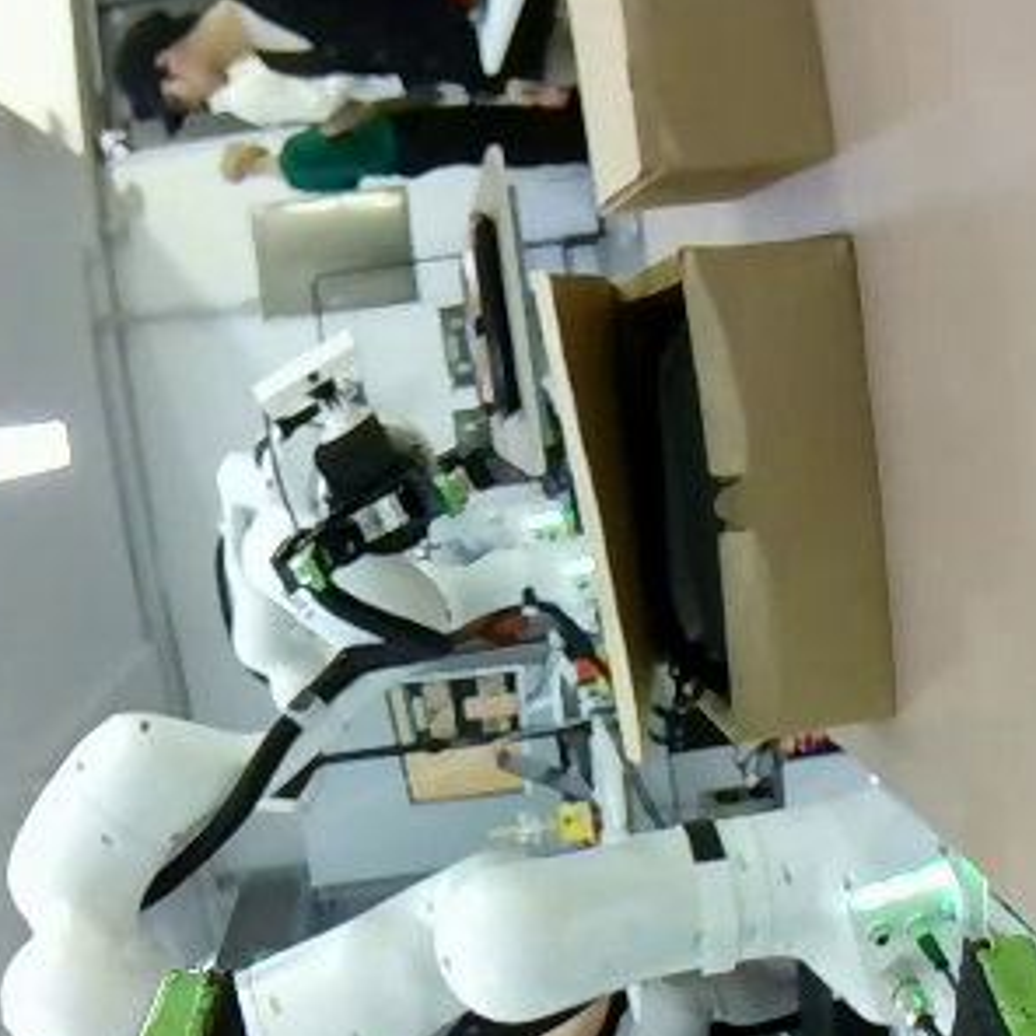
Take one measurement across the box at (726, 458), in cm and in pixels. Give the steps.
True size ≈ 23.6 cm
Edge pixels: (689, 249), (777, 734)
Apparent size = sqrt((777 - 689)^2 + (734 - 249)^2) = 493 px
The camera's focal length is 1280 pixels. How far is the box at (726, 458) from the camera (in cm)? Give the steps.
Depth = focal length * true size / apparent size = 1280 * 23.6 / 493 = 61.3 cm
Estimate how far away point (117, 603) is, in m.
5.263
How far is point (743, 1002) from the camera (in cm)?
275.7
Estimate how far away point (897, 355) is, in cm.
54.6
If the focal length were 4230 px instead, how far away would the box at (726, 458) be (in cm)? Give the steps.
Depth = focal length * true size / apparent size = 4230 * 23.6 / 493 = 202.5 cm
